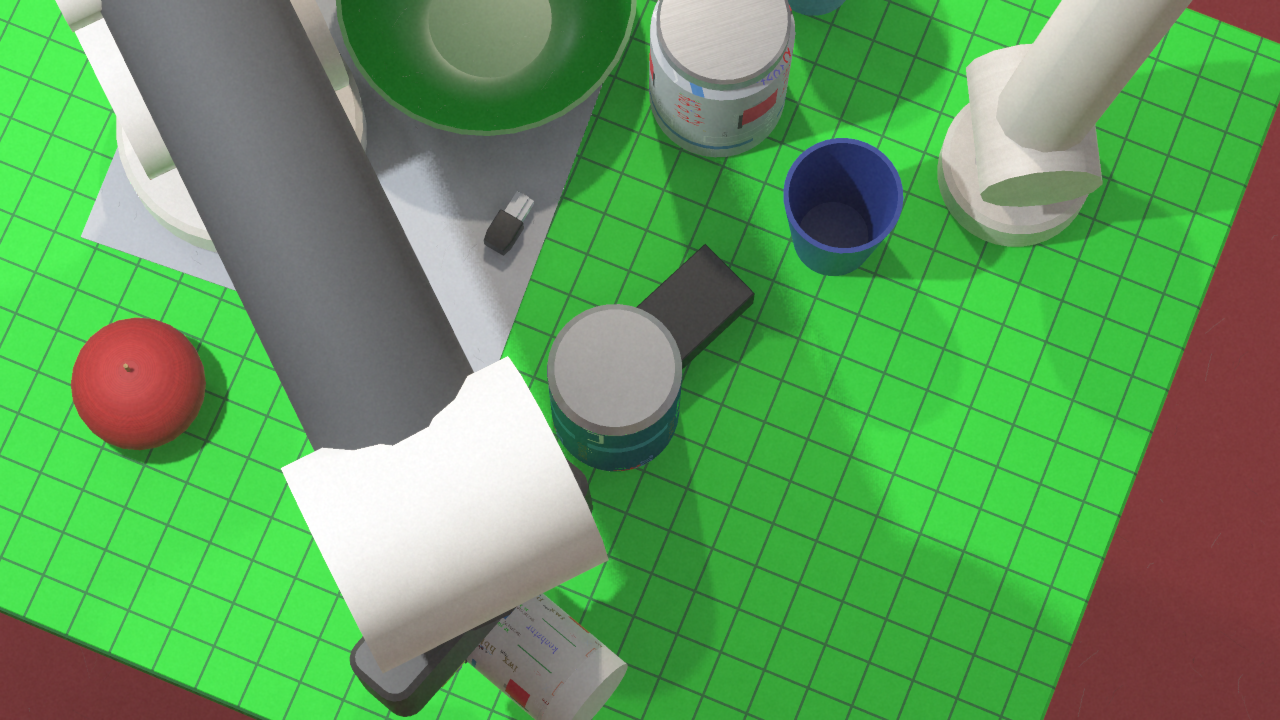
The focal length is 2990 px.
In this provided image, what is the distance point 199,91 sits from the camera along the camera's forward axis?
140.4cm

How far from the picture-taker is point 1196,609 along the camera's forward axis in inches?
104.92

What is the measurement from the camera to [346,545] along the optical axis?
1359mm

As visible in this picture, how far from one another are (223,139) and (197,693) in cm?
43.2

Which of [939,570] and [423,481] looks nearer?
[423,481]

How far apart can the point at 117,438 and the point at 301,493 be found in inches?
13.41

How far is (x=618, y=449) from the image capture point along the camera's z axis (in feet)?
5.456

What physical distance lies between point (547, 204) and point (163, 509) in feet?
0.939

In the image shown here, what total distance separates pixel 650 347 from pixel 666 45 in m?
0.168

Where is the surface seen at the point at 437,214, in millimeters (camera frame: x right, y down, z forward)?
(-120, -86, 1763)

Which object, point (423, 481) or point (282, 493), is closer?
point (423, 481)

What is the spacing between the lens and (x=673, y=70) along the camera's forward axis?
5.454ft

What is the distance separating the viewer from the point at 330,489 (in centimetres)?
137.2

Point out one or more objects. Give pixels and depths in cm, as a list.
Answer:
- jar (719, 71): 164.5 cm
- cup (841, 204): 176.3 cm

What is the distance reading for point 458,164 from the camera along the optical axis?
1770mm

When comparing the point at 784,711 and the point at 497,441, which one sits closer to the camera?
the point at 497,441

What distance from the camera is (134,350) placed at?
1.675 metres

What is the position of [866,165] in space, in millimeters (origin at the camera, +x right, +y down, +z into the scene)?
(129, -111, 1702)
